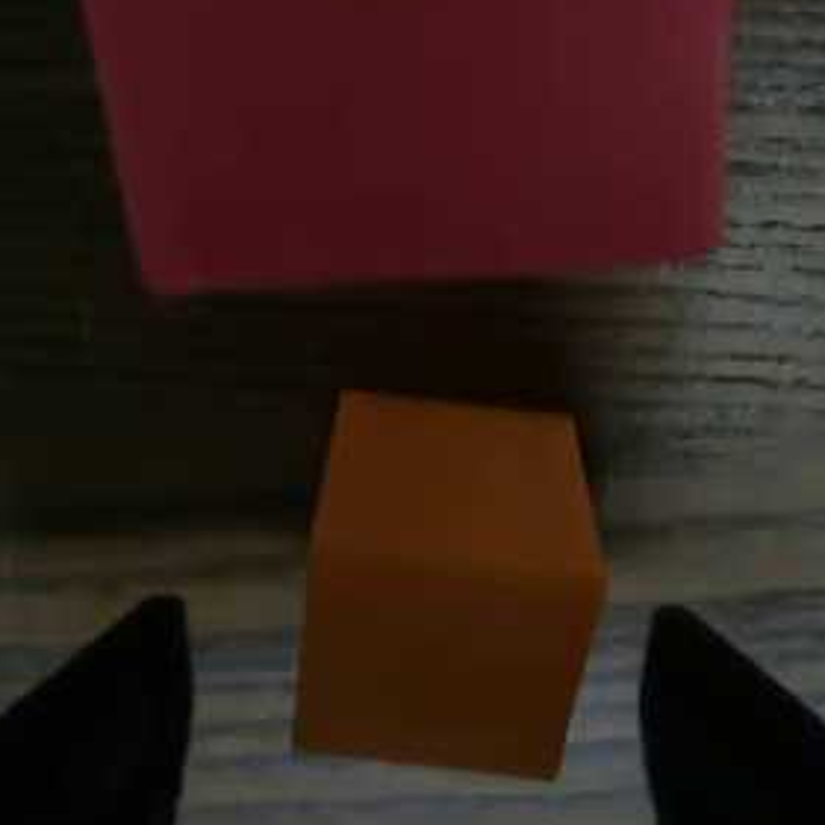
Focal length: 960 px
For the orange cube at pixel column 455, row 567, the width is 2.5 centimeters.
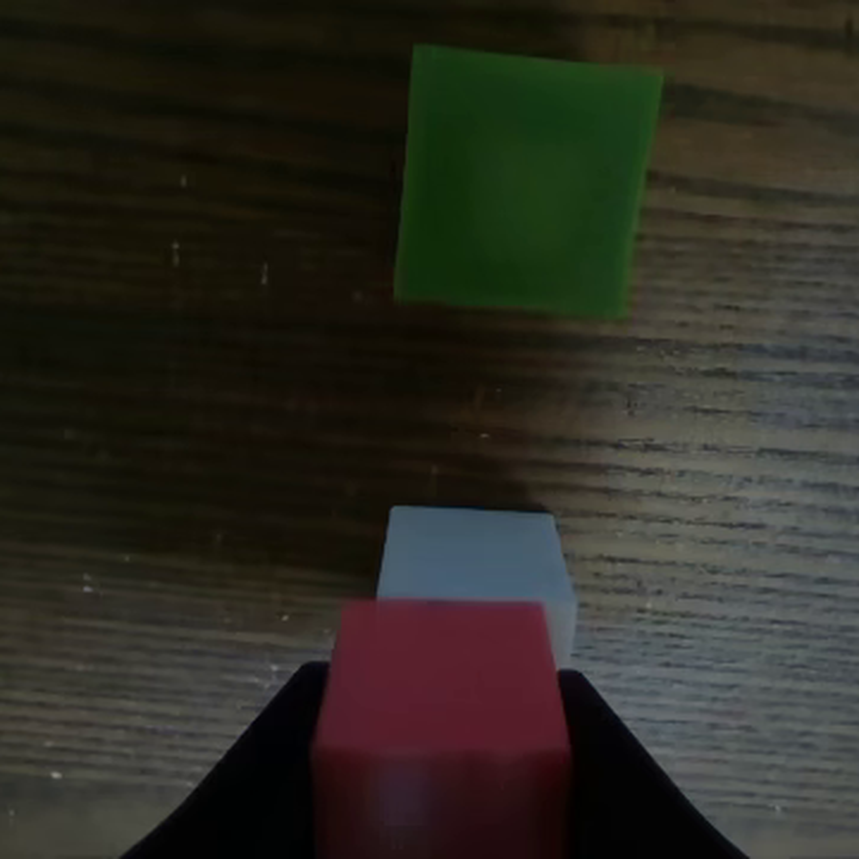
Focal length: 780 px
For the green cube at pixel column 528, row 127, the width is 2.5 centimeters.
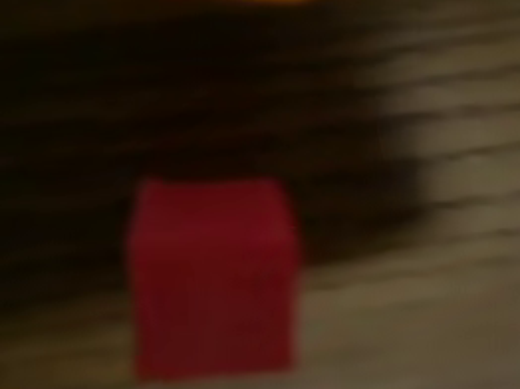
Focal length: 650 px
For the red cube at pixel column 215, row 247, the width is 2.5 centimeters.
